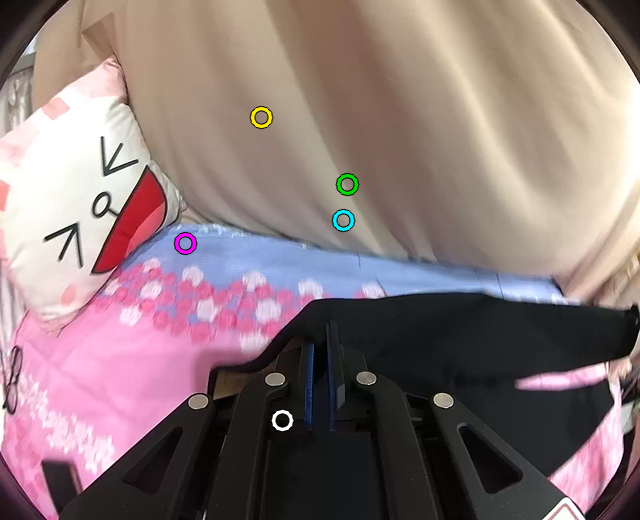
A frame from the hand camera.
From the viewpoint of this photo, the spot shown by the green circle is 33.3 centimeters away.
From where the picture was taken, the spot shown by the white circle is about 6.3 centimeters away.
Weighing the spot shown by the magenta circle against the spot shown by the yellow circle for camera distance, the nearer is the spot shown by the yellow circle.
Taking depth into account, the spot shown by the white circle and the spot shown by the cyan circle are 35.4 centimeters apart.
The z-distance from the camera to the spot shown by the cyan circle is 39.2 centimeters.
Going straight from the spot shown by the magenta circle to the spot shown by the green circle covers 31.3 centimeters.
